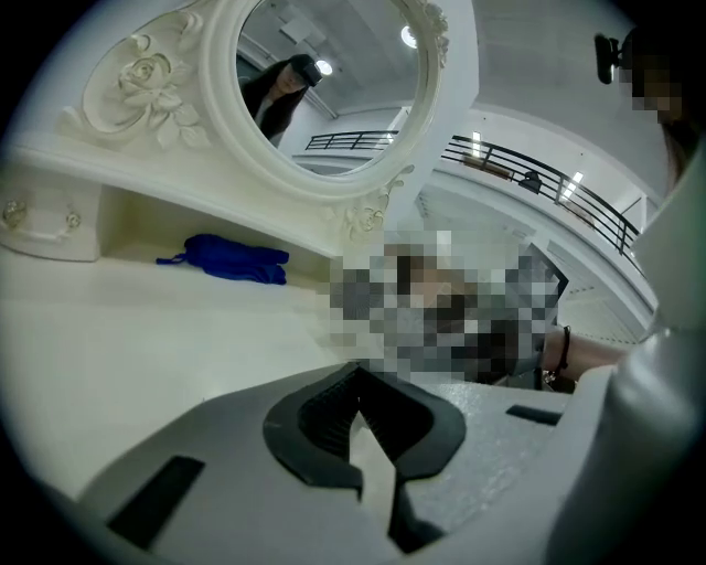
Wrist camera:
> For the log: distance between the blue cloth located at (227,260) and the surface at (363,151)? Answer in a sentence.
Going straight from the blue cloth located at (227,260) to the surface at (363,151) covers 163.5 inches.
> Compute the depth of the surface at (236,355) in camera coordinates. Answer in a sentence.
The estimated depth of the surface at (236,355) from the camera is 4.7 inches.
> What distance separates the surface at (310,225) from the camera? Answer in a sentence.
Looking through the camera, the surface at (310,225) is about 13.2 inches away.
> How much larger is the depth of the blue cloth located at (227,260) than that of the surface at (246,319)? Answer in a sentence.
The front-to-back separation from the surface at (246,319) back to the blue cloth located at (227,260) is 1.3 inches.
